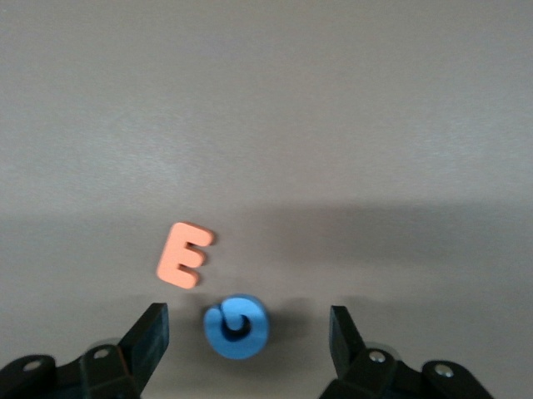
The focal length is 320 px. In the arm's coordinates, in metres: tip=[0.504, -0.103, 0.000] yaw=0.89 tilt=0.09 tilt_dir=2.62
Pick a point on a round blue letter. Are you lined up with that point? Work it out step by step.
Round blue letter: pixel (237, 327)
Spot straight below the gripper: (248, 324)
Offset right in the picture: about -0.005 m
Offset up in the picture: about -0.002 m
Picture right, in the arm's axes = (cos(yaw), sin(yaw)) = (cos(0.89), sin(0.89)) = (0.629, 0.777)
Picture up, in the arm's axes = (-sin(yaw), cos(yaw)) = (-0.777, 0.629)
Move = offset right * picture right + offset up * picture up = -0.005 * (0.629, 0.777) + (-0.002) * (-0.777, 0.629) = (-0.002, -0.005) m
Goal = tip + move = (0.504, -0.103) + (-0.002, -0.005) = (0.502, -0.108) m
Length of the move = sqrt((-0.002)^2 + (-0.005)^2) = 0.005 m
Lined up (within 0.02 m)? 0.005 < 0.02, so yes
